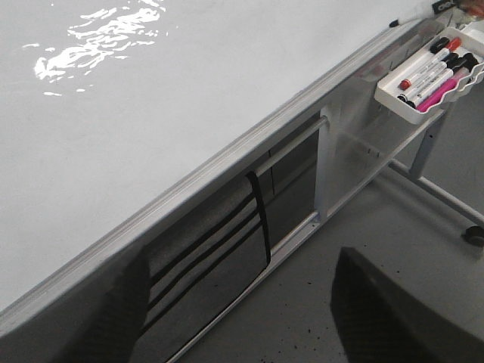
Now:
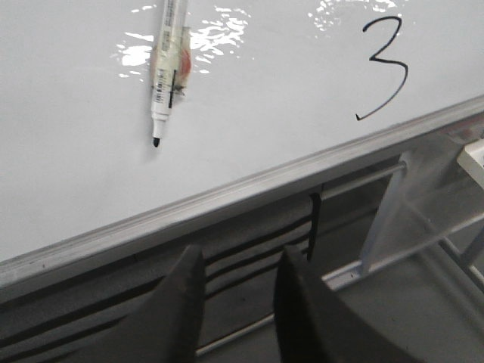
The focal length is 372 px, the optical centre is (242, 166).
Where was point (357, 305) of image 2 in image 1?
[330, 244]
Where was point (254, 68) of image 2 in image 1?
[139, 81]
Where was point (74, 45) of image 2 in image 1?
out of view
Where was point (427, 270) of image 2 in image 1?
[384, 192]
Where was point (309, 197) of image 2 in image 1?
[245, 177]
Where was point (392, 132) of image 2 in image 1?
[298, 100]
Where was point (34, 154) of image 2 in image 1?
out of view
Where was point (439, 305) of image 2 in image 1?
[401, 220]
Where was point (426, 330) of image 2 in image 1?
[395, 246]
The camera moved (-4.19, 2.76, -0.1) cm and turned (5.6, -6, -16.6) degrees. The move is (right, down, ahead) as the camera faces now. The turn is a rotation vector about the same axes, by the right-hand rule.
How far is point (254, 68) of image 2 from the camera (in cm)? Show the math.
In image 1: (139, 81)
Lens distortion: small
Corrected for the turn = (139, 81) rotated by (-5.6, 6, 16.6) degrees = (203, 100)
Parallax in x = 203 - 254 = -51 px
Pixels from centre = 203 - 242 = -39 px
Depth = (focal length * move right - pixels from centre * move ahead) / parallax = (372 * (-4.19) - (-39) * (-0.1)) / (-51) = (-1558.68 - 3.9) / (-51) = -1562.58 / (-51) = 30.6 cm
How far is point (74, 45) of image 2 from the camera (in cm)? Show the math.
In image 1: out of view, so can't triangulate
Depth ≈ 26.3 cm
